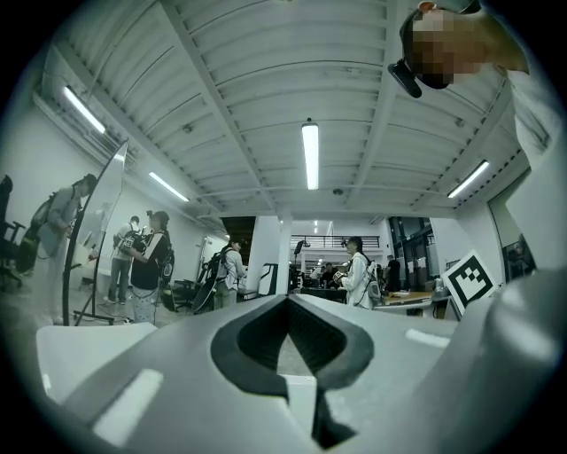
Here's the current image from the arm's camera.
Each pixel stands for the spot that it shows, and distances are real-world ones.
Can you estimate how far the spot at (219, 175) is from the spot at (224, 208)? 1.40 m
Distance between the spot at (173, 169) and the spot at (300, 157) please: 2.48 m
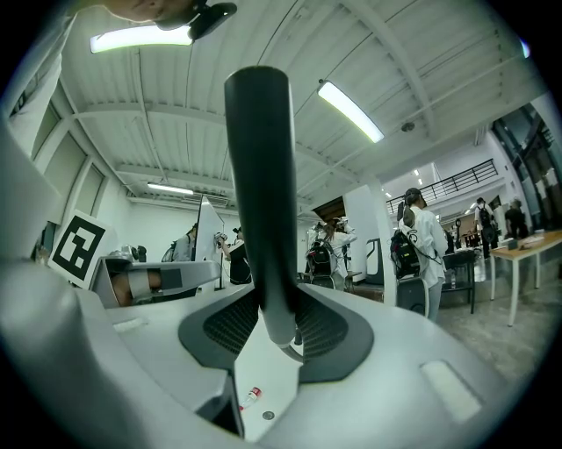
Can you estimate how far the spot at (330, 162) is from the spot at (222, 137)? 1.96 m
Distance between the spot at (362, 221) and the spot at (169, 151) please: 4.48 m
